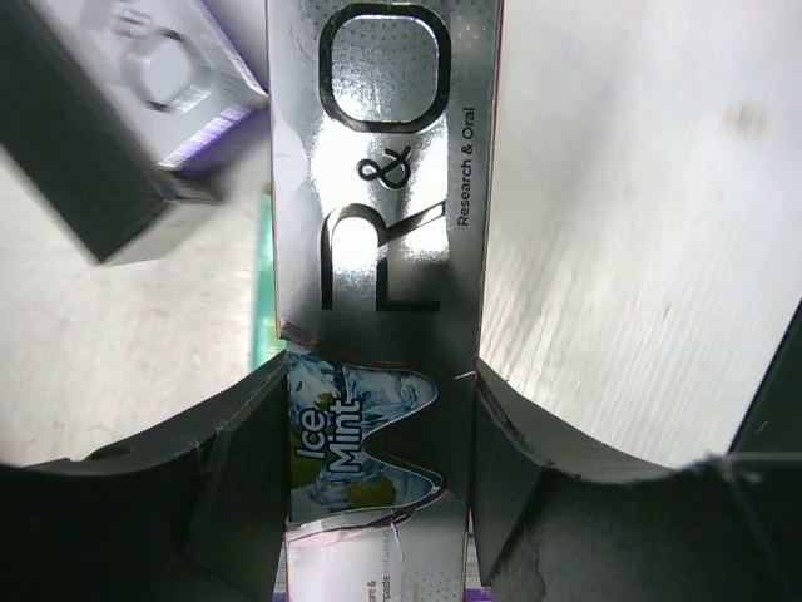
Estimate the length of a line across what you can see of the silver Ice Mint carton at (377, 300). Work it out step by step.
Actual span ≈ 4.5 cm
Edges: (277, 300), (480, 300)
Apparent span = 480 - 277 = 203 px
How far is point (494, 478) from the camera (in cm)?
10.3
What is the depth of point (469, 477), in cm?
12.1
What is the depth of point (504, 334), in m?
0.23
